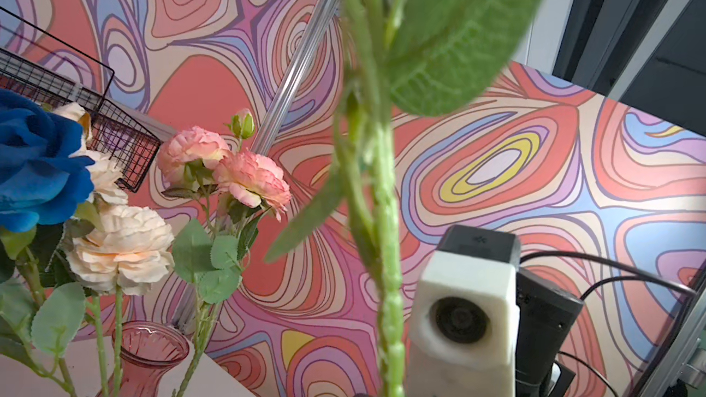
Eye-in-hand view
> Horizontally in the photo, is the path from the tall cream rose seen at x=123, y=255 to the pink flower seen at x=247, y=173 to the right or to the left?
Right
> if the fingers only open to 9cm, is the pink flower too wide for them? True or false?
False
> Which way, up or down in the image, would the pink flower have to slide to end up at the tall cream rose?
Down
